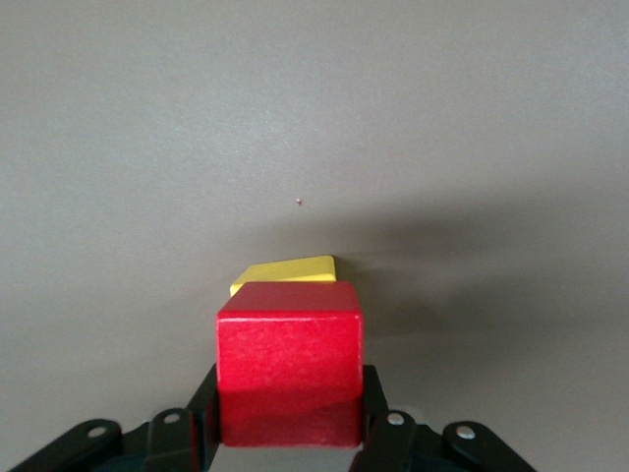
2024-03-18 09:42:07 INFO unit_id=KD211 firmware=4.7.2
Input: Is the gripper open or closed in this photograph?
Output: The gripper is closed around an object.
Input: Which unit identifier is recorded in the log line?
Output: The recorded unit identifier is KD211.
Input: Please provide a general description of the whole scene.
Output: A black gripper holds a red block above a plain grey surface. A yellow block is partly visible behind the red one, and a soft shadow extends to the right. A tiny reddish speck also lies on the surface beyond the blocks.
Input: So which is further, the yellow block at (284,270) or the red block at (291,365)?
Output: the yellow block
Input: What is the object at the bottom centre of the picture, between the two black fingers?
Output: It is a red block.
